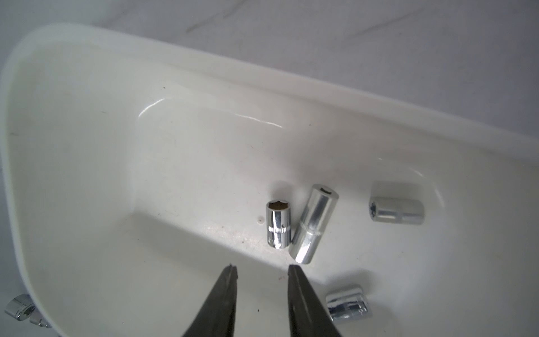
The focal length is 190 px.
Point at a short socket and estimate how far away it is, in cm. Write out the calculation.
Location: (278, 207)
Opposite edges: (277, 199), (279, 248)
Span in pixels = √((279 - 277)² + (248 - 199)²) = 49 px
True span ≈ 3.3 cm
Depth = focal length × true span / span in pixels = 190 × 3.3 / 49 = 12.8 cm
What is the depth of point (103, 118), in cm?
12.4
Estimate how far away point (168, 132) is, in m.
0.139
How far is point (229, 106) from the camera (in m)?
0.124
